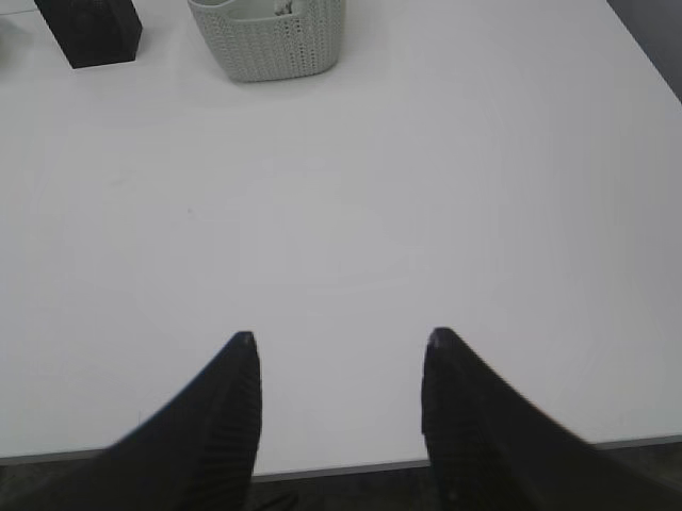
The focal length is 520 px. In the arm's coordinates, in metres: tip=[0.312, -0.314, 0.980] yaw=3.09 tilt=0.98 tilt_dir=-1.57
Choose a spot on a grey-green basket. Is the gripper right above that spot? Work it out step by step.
Grey-green basket: pixel (272, 48)
Where the gripper would land: (366, 475)
Offset right in the image ≈ -0.074 m
Offset up in the image ≈ 0.379 m
Image right, in the arm's axes = (cos(yaw), sin(yaw)) = (cos(3.09), sin(3.09)) = (-0.999, 0.052)
Image up, in the arm's axes = (-sin(yaw), cos(yaw)) = (-0.052, -0.999)
Move = offset right × image right + offset up × image up = -0.074 × (-0.999, 0.052) + 0.379 × (-0.052, -0.999) = (0.054, -0.382) m
Target = tip + move = (0.312, -0.314) + (0.054, -0.382) = (0.366, -0.696) m
Length of the move = √(0.054² + (-0.382)²) = 0.386 m
Lined up (within 0.02 m)? 0.386 ≥ 0.02, so no
